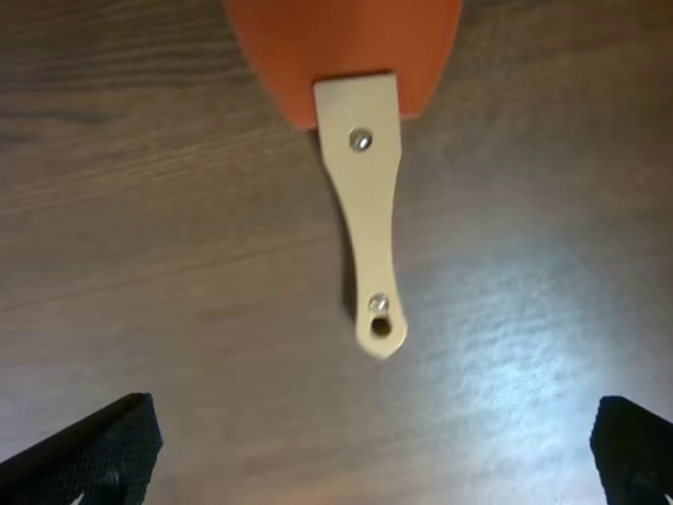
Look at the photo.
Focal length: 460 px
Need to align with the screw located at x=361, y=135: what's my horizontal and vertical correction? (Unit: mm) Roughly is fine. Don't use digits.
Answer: five millimetres to the left, thirty-five millimetres up
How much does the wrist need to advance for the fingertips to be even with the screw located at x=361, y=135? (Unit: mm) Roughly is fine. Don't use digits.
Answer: one hundred twenty-five millimetres
